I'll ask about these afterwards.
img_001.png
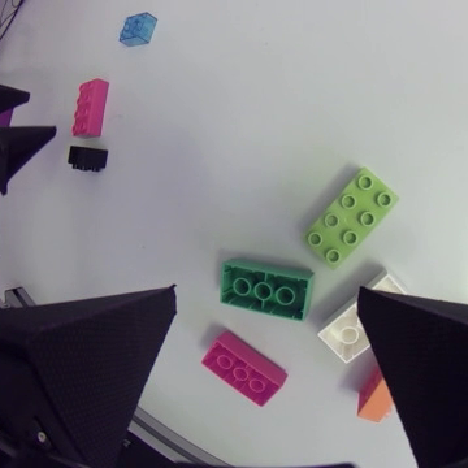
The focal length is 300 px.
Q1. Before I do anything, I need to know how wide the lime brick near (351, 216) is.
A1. The physical width of the lime brick near (351, 216) comes out to 30 mm.

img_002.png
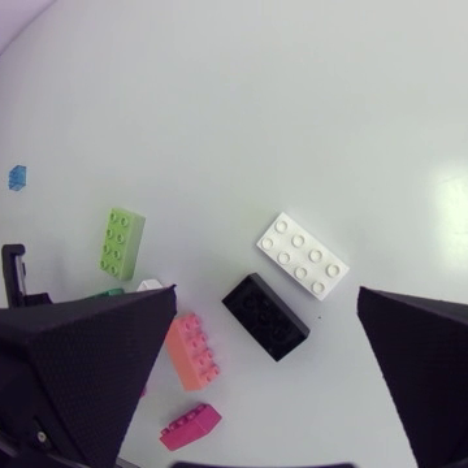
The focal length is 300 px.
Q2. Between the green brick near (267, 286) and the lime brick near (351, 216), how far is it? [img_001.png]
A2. The actual distance between the lime brick near (351, 216) and the green brick near (267, 286) is close to 78 mm.

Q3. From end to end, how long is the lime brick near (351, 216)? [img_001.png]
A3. A ruler laid along the lime brick near (351, 216) would read about 61 mm.

